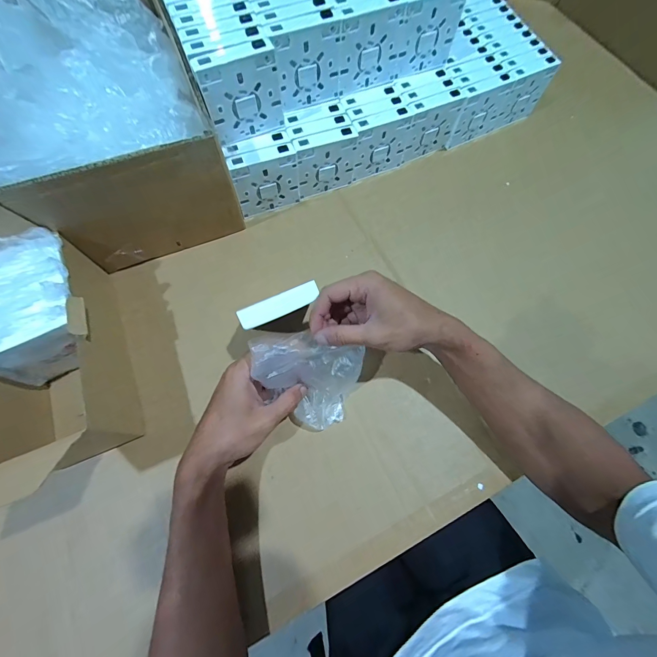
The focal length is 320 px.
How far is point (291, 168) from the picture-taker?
0.42m

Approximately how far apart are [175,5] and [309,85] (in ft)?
0.51

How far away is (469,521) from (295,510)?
0.23m

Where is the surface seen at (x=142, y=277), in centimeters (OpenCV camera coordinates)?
(-24.6, -6.7, 43.0)

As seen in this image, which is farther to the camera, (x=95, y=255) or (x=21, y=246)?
(x=95, y=255)

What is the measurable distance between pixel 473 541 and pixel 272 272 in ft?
1.43

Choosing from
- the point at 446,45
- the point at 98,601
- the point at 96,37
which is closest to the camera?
the point at 98,601

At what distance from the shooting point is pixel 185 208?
38.6 centimetres

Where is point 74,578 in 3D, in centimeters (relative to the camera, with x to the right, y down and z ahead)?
(-24.7, 24.4, 31.9)

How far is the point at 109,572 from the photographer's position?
1.057 ft

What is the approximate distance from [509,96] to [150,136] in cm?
50.9

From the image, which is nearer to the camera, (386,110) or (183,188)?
(183,188)

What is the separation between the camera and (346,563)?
1.068 feet

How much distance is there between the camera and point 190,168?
33.9 cm

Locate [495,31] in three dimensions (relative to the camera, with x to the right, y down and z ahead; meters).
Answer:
(0.260, -0.461, 0.490)

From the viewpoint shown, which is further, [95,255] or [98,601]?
[95,255]

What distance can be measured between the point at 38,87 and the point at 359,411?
1.611 feet

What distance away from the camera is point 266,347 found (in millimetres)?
293

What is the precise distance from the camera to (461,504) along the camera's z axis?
34.0 centimetres

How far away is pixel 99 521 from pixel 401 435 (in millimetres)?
329

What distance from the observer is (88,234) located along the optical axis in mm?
359

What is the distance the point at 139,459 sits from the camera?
0.35 metres

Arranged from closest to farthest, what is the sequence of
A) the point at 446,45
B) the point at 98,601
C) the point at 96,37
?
the point at 98,601, the point at 96,37, the point at 446,45
